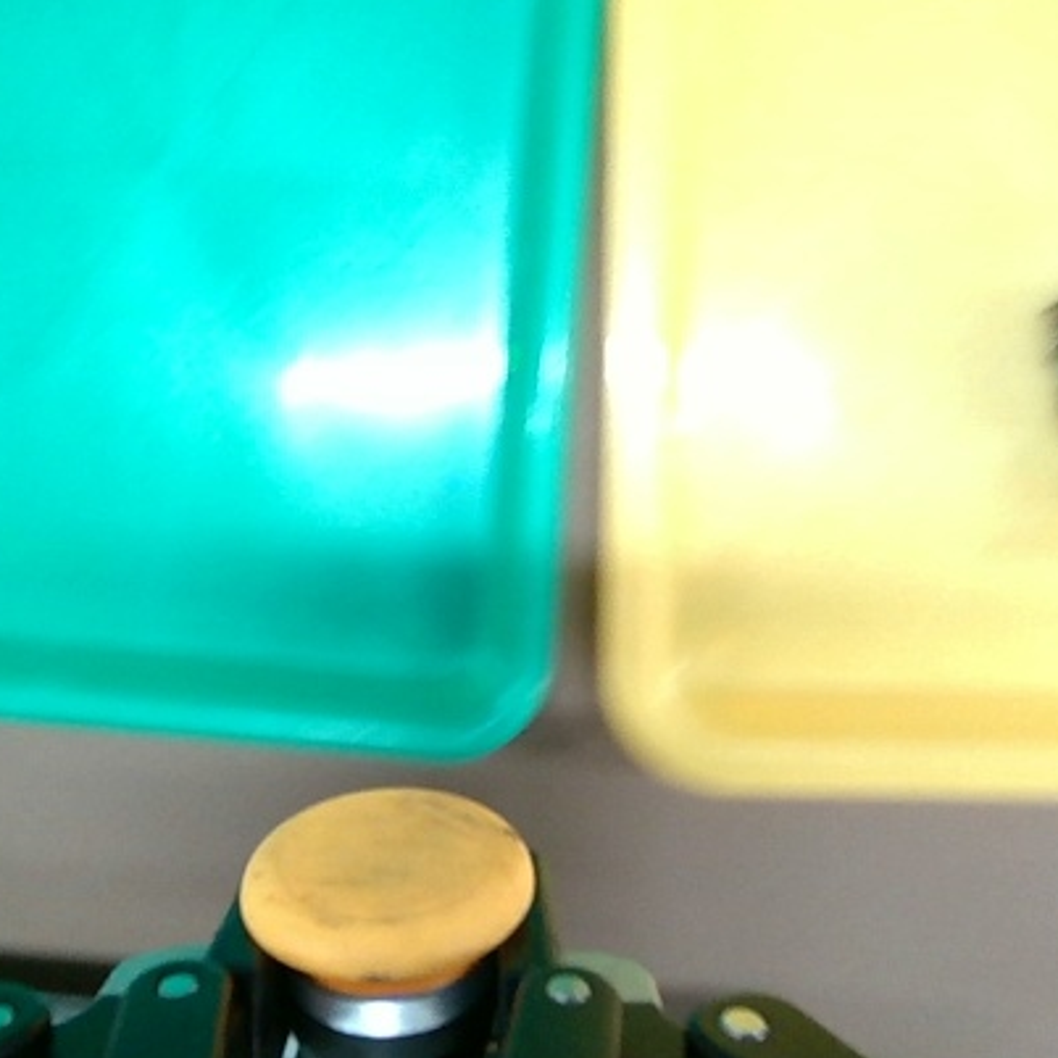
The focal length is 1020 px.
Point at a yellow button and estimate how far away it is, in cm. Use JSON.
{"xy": [380, 893], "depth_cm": 12.5}
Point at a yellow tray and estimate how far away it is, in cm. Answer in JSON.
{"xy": [901, 125], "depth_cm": 29.8}
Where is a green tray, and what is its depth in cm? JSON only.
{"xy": [146, 235], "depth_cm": 31.0}
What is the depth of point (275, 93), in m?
0.30
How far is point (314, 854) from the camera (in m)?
0.13
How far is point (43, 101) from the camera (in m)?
0.31
